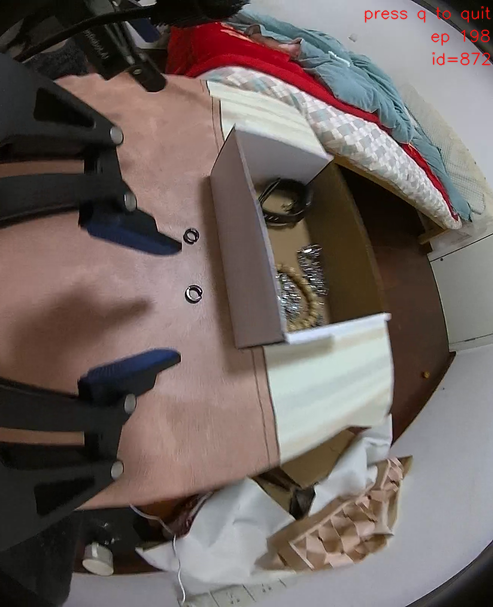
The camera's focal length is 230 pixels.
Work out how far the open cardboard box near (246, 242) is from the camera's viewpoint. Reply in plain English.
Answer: About 15.9 cm.
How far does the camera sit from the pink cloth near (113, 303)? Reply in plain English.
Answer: About 15.9 cm.
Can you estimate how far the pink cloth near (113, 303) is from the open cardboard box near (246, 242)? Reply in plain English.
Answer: Somewhere around 10.8 cm.
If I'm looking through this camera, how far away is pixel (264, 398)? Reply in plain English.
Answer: The depth is 18.8 cm.
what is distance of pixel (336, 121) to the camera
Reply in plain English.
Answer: It's 41.4 cm away.
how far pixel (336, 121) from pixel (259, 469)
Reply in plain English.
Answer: The distance is about 68.7 cm.
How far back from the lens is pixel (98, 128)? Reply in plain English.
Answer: 5.3 cm, roughly.
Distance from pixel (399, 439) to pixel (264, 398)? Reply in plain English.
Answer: Somewhere around 112.3 cm.
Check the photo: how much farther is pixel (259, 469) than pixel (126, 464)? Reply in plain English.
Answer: Pixel (259, 469) sits 3.9 cm further back.
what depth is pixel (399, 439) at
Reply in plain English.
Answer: Estimated at 76.7 cm.
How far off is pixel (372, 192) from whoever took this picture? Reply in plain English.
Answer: Approximately 131.7 cm.
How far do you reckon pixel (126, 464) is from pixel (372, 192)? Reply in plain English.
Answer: About 182.1 cm, straight-line.
